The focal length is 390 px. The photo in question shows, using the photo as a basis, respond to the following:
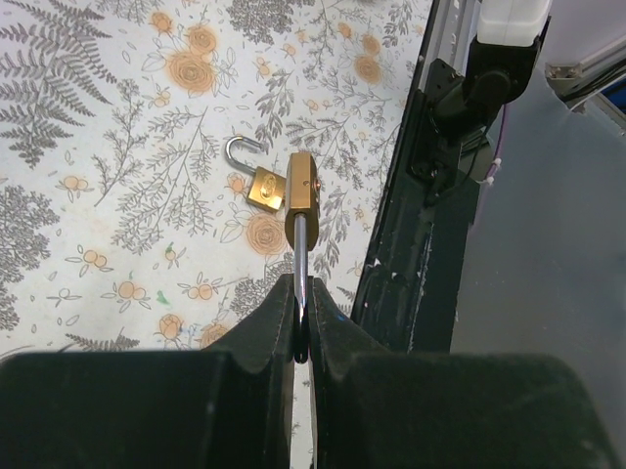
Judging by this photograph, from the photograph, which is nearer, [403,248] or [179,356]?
[179,356]

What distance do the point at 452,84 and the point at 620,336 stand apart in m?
0.46

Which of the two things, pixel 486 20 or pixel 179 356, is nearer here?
pixel 179 356

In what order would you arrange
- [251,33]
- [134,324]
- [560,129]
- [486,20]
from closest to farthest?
[134,324], [486,20], [251,33], [560,129]

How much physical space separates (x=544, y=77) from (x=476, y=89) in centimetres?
37.7

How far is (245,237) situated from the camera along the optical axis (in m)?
0.35

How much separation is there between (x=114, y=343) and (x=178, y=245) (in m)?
0.09

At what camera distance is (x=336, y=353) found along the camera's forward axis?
76 millimetres

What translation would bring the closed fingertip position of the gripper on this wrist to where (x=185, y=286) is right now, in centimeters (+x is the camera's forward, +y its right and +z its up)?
(16.6, -9.7, -2.2)

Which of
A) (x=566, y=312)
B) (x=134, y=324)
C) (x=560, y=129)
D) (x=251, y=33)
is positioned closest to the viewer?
(x=134, y=324)

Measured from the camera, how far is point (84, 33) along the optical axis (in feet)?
1.08

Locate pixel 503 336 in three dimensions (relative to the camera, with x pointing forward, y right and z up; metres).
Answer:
(0.469, 0.244, -0.121)

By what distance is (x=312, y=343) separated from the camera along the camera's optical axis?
9.4 centimetres

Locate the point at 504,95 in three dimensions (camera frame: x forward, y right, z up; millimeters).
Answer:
(393, 206, 148)

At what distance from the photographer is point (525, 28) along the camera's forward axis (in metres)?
0.35

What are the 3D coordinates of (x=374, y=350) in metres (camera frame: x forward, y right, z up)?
(0.077, 0.014, -0.023)

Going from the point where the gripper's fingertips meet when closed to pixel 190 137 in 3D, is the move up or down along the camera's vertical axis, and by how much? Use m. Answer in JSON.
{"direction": "up", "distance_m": 0.110}

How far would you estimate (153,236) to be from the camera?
0.31 meters

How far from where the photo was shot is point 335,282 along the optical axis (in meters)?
0.38

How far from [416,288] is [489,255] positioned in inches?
5.40

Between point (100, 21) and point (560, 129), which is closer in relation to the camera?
point (100, 21)

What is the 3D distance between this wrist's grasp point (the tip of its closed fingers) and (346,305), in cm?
23.7

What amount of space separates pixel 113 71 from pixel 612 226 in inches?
30.50

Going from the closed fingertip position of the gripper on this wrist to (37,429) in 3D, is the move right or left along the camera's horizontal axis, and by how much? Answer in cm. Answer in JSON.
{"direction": "left", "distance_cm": 2.0}

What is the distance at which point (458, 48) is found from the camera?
1.877ft

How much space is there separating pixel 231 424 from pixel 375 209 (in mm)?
390

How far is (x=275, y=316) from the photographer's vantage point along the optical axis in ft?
0.33
